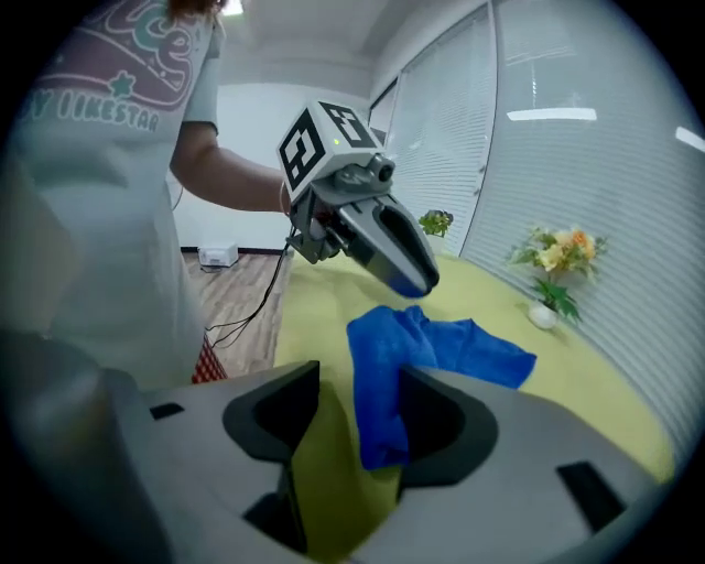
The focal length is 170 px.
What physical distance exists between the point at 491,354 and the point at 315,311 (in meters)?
0.199

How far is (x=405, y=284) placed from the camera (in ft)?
0.423

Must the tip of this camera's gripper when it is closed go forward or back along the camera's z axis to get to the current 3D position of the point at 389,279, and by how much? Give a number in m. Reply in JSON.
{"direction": "forward", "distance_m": 0.029}

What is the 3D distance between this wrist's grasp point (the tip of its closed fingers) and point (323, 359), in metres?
0.029

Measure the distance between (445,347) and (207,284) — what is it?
210.9 cm

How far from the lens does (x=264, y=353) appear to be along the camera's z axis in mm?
934

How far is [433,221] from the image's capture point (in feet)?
1.669

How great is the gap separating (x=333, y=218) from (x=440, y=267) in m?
0.385

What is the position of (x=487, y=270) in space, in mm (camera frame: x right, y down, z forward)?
(467, -37, 502)

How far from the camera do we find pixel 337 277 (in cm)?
26.5

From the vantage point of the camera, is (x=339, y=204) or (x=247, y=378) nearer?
(x=247, y=378)

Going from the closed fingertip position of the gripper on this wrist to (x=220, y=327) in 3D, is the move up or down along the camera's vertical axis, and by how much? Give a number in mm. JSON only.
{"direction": "down", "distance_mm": 296}

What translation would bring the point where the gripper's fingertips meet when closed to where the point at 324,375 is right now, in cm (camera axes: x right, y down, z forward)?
(-1.7, 1.7, 0.6)

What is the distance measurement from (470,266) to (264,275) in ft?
6.348

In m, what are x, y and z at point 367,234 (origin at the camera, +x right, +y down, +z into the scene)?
(0.008, -0.036, 0.123)

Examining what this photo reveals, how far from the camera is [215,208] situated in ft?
5.938

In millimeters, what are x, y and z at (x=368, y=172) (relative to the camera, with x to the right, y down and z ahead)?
(11, -100, 137)

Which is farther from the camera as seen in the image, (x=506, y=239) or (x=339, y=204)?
(x=506, y=239)

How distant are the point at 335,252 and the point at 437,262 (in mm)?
382

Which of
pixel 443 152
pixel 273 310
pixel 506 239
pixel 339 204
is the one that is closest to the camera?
pixel 339 204

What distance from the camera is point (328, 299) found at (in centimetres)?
20.4

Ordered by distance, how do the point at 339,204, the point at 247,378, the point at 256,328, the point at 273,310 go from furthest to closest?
the point at 273,310 > the point at 256,328 > the point at 339,204 > the point at 247,378

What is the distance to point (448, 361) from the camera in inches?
5.09

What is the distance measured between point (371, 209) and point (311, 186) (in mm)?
55

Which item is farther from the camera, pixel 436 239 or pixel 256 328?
pixel 256 328

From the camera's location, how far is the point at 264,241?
2229mm

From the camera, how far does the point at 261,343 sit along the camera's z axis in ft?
3.269
